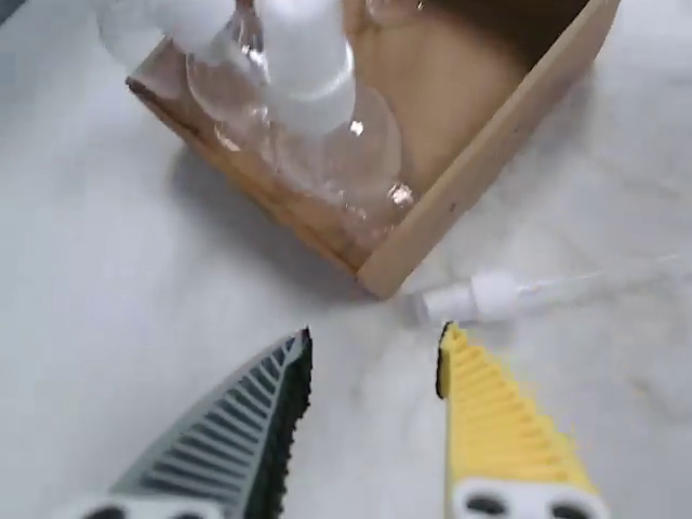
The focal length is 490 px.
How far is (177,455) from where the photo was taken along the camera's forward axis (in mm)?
85

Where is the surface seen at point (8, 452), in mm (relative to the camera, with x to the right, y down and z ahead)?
(-184, 104, 264)

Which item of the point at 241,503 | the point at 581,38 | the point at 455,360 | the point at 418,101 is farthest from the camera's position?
the point at 418,101

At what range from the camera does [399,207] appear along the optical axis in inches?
9.26

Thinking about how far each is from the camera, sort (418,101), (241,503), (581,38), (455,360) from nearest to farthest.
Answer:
1. (241,503)
2. (455,360)
3. (581,38)
4. (418,101)

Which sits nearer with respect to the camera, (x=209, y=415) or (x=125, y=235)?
(x=209, y=415)

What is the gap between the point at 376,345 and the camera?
0.227 meters

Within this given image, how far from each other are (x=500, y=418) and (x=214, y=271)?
7.56 inches

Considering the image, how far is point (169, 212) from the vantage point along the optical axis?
27.4cm

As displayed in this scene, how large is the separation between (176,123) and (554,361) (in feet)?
0.677

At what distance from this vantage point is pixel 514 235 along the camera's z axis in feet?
0.730

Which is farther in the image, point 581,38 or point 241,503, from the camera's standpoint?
point 581,38

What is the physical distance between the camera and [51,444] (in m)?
0.258

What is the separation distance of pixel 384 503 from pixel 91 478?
0.494 feet

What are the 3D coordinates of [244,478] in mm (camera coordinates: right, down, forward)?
(-17, 36, 81)

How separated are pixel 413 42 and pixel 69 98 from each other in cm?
22.1

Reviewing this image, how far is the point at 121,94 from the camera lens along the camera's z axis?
0.303m

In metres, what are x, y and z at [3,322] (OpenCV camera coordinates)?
(-0.201, 0.036, 0.285)

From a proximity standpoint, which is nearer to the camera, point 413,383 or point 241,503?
point 241,503

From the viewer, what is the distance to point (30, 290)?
0.286 metres

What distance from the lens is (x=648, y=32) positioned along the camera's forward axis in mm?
228

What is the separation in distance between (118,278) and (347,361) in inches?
5.50

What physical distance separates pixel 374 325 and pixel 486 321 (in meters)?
0.051
